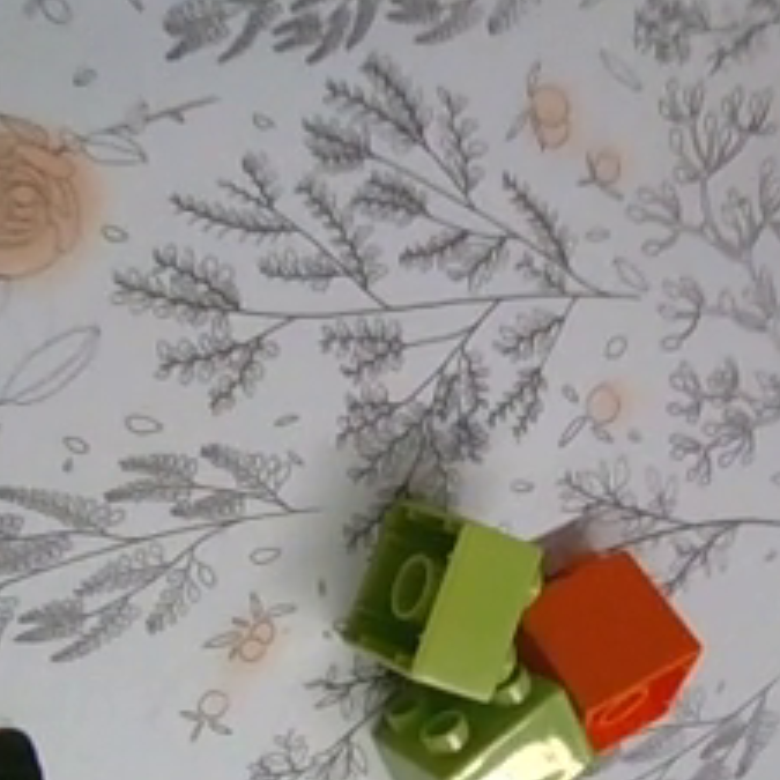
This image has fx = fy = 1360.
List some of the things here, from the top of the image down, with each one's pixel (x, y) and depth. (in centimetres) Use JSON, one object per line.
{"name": "green toy block", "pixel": [442, 601], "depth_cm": 25.6}
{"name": "red toy block", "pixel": [601, 629], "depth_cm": 28.6}

